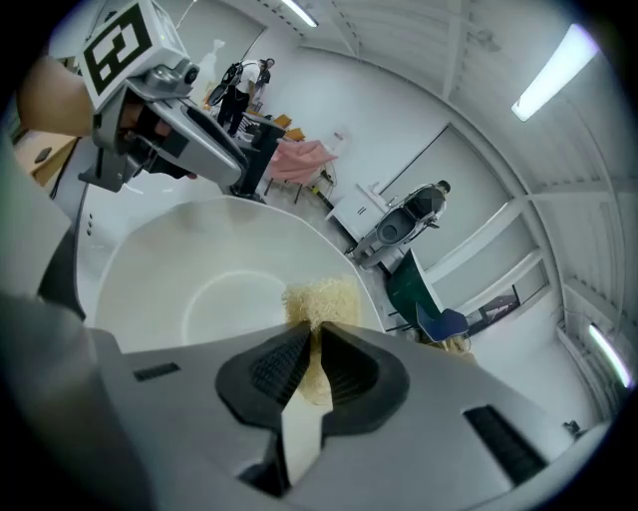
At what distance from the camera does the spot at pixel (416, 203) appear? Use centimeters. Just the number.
139.2
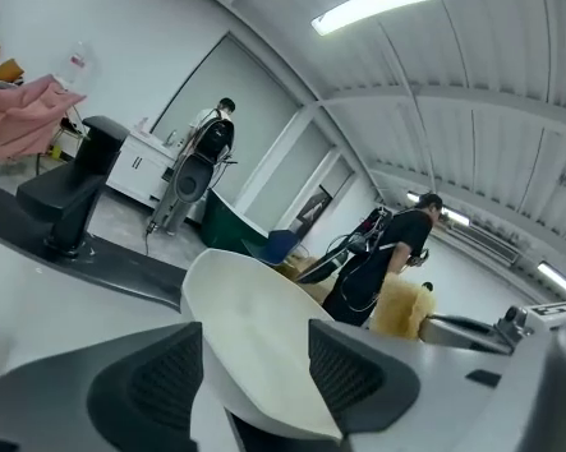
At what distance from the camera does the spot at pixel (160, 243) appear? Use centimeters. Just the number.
168.8
